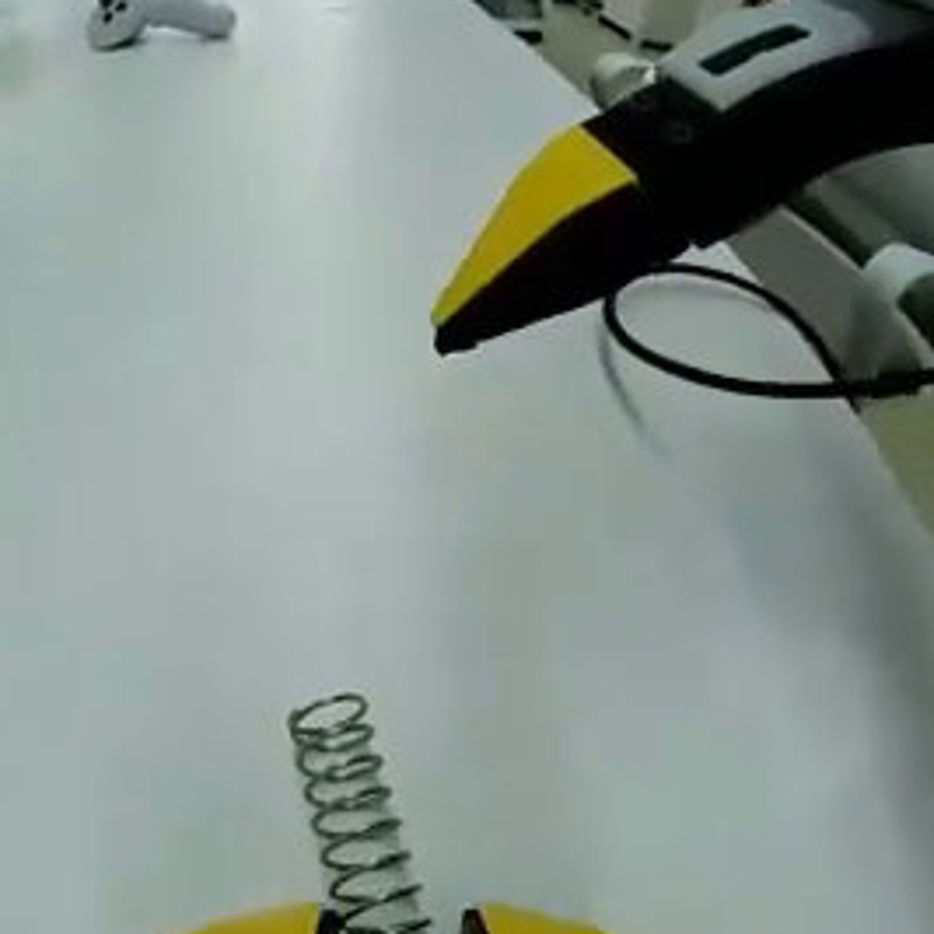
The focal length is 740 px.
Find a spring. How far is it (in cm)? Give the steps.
Location: (358, 830)
Edges: (316, 848), (403, 822)
Size in the image = √((403 − 316)² + (848 − 822)²) = 91 px
Real size ≈ 1.7 cm
Distance = focal length × real size / size in the image = 740 × 1.7 / 91 = 13.8 cm
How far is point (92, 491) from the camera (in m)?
0.17
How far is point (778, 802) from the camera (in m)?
0.14
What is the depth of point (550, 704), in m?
0.15
